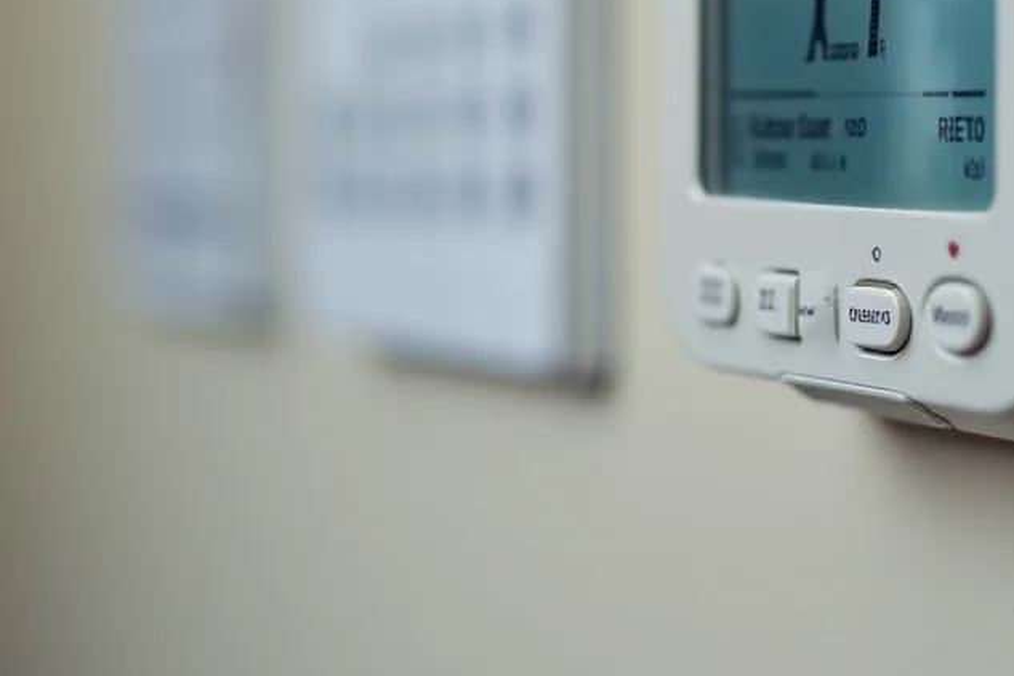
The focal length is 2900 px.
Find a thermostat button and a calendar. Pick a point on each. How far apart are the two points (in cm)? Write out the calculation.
Thermostat button: pixel (958, 316), depth ≈ 44.0 cm
Calendar: pixel (458, 68), depth ≈ 62.0 cm
Difference across the image ≈ 9.6 cm
Depth difference = 62.0 - 44.0 = 18.0 cm
Total distance = √(difference across the image² + depth difference²) = √(9.6² + 18.0²) = 20.4 cm
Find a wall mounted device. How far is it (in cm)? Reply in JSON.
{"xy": [944, 55], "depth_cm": 45.4}
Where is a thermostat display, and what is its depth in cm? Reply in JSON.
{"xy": [854, 0], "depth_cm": 47.5}
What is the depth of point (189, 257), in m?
0.75
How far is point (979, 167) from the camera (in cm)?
44.4
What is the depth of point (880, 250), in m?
0.46
